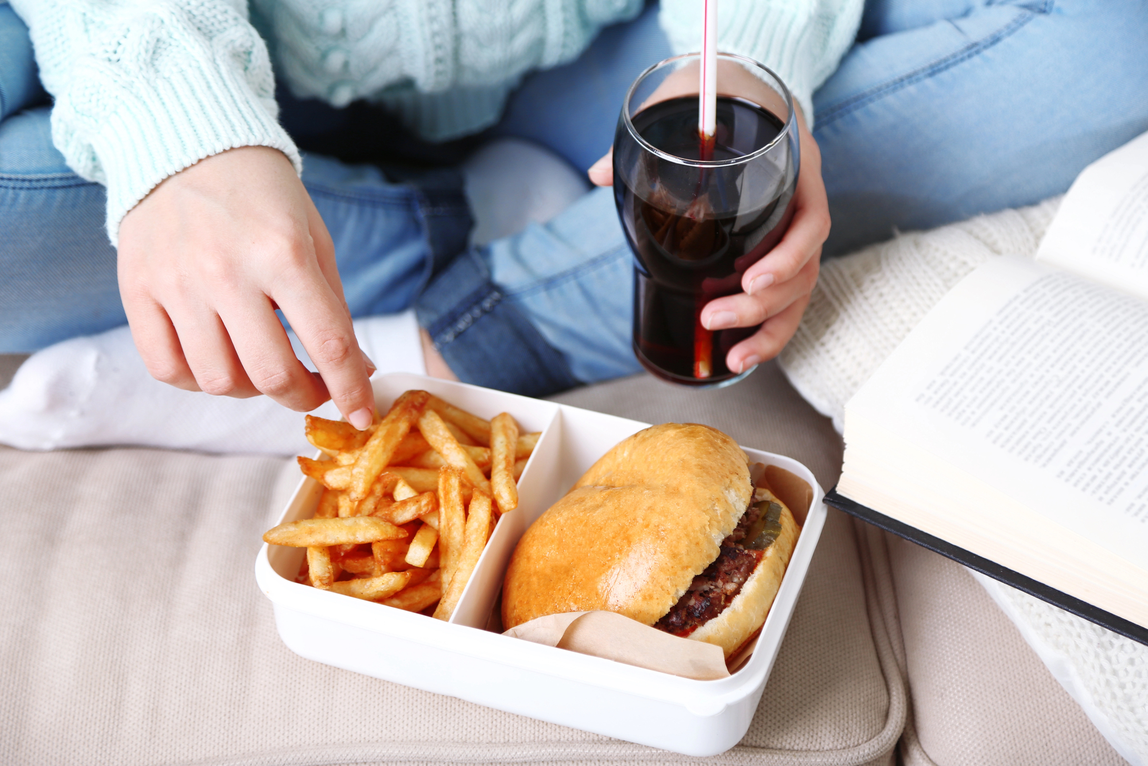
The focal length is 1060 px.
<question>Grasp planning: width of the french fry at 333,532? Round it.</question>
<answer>My estimate is 1 cm.</answer>
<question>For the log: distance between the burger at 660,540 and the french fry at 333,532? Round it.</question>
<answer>Roughly 12 cm.</answer>
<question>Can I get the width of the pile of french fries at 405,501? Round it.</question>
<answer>9 cm or so.</answer>
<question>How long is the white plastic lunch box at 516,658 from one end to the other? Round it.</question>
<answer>20 cm or so.</answer>
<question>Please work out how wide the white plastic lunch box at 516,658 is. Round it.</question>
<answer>11 cm or so.</answer>
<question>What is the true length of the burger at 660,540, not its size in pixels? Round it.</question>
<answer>Best guess, 11 cm.</answer>
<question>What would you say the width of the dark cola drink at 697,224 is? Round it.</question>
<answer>It's about 6 cm across.</answer>
